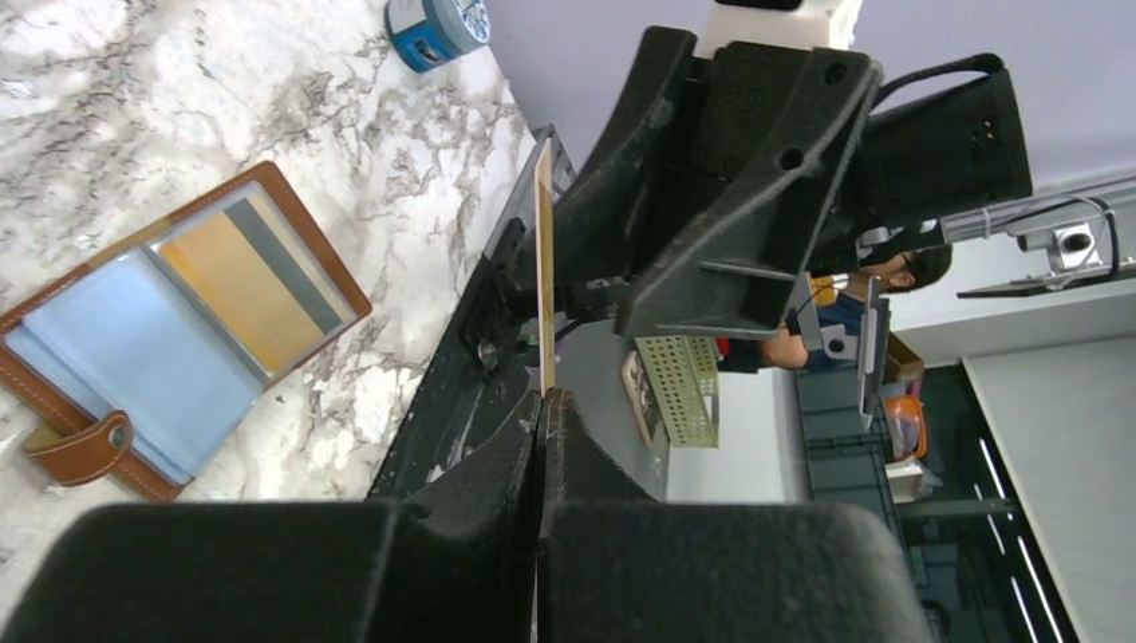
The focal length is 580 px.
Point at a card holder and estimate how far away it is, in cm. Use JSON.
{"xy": [148, 347], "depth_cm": 26.7}
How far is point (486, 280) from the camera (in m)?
0.574
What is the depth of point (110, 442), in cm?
23.5
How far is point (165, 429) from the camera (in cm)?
26.8
